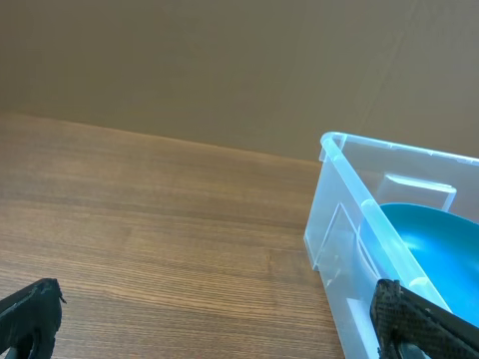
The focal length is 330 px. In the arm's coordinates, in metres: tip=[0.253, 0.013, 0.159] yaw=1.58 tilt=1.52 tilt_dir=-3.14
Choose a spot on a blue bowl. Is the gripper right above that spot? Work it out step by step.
Blue bowl: pixel (457, 260)
Where the gripper would land: below the picture
Gap right in the picture ~ 0.300 m
Gap up in the picture ~ 0.208 m
Picture right, in the arm's axes = (cos(yaw), sin(yaw)) = (cos(1.58), sin(1.58)) = (-0.009, 1.000)
Picture up, in the arm's axes = (-sin(yaw), cos(yaw)) = (-1.000, -0.009)
Move = gap right * picture right + gap up * picture up = 0.300 * (-0.009, 1.000) + 0.208 * (-1.000, -0.009) = (-0.211, 0.298) m
Target = tip + move = (0.253, 0.013) + (-0.211, 0.298) = (0.042, 0.311) m
Length of the move = sqrt((-0.211)**2 + 0.298**2) = 0.365 m
Lined up (within 0.02 m)? 0.365 >= 0.02, so no
